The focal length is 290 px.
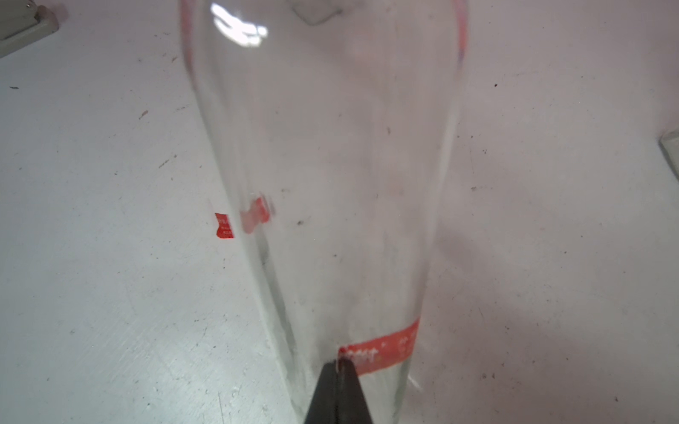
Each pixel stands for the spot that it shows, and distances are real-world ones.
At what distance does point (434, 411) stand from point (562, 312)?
0.112m

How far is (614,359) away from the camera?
7.58 inches

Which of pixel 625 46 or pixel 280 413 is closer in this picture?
pixel 280 413

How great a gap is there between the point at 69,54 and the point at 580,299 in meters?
0.504

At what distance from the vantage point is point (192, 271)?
0.218m

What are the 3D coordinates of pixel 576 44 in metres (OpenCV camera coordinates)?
(0.235, -0.154, 0.283)

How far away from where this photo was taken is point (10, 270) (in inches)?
8.75

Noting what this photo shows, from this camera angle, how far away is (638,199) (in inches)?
9.01

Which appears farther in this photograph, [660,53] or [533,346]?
[660,53]

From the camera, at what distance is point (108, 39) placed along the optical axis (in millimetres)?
299

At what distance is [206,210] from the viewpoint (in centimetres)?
23.4

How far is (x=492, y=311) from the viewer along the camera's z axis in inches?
8.04

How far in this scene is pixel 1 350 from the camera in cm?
20.4

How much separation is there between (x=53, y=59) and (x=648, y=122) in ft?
1.863

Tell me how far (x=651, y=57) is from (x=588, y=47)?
56mm

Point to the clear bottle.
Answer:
[326,157]

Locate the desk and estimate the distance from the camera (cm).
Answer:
(79, 313), 21.1 cm

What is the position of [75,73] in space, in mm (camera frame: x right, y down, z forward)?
(-262, -128, 285)

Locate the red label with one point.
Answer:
(388,348)

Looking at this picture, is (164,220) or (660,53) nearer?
(164,220)

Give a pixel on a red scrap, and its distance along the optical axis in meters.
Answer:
(224, 226), 0.228 meters
